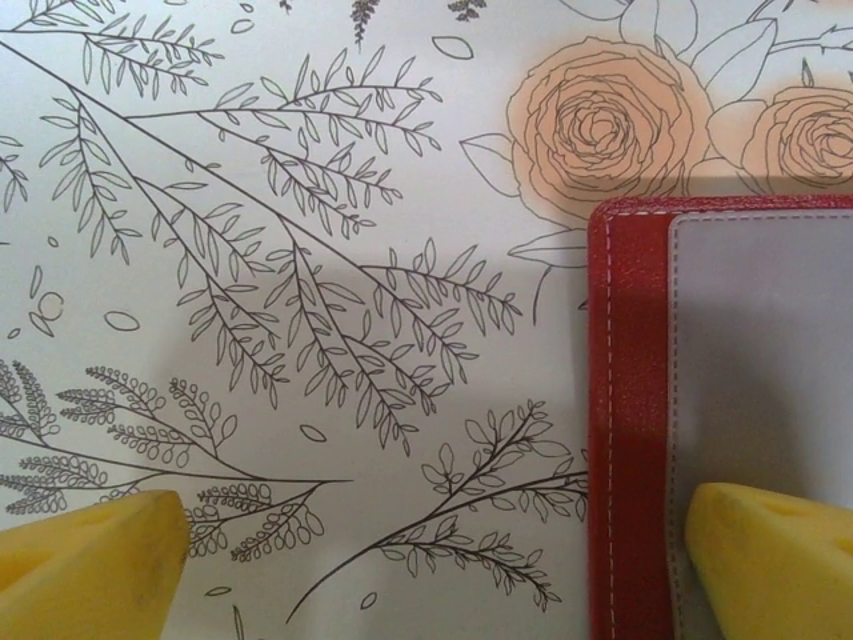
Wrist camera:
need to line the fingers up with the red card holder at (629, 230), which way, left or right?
Easy: right.
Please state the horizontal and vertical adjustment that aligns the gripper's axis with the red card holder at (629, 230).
You'd move 3.4 cm right and 4.6 cm up.
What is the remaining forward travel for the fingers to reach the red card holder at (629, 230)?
2.1 cm or so.
